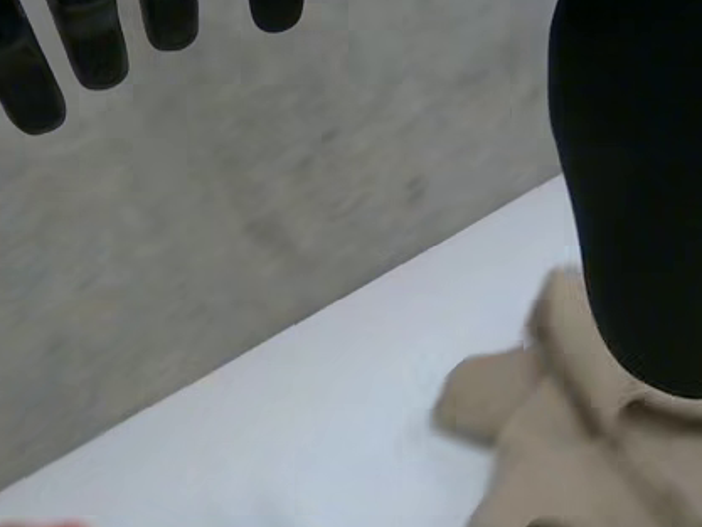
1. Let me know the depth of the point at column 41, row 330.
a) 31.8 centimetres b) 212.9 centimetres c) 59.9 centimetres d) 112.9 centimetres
c
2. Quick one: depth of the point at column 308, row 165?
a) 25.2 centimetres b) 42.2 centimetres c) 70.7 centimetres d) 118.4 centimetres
c
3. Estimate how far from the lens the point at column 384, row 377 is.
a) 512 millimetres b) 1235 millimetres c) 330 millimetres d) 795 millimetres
a
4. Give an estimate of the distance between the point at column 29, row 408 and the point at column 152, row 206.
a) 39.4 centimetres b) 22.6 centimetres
b
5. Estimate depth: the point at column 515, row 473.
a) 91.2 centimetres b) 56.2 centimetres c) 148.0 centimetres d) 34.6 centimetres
d
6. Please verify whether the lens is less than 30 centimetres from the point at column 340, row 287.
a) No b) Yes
a
